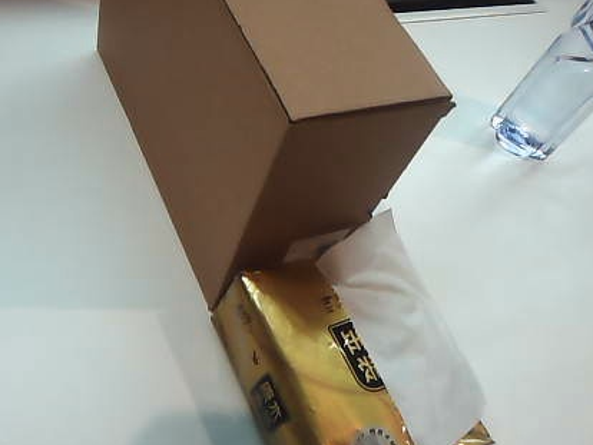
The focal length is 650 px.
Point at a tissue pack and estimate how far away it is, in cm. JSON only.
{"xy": [331, 425], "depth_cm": 32.1}
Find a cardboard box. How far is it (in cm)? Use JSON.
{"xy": [281, 99], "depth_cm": 27.1}
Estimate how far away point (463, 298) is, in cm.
47.1
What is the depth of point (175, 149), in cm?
39.5
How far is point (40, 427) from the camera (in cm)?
33.3
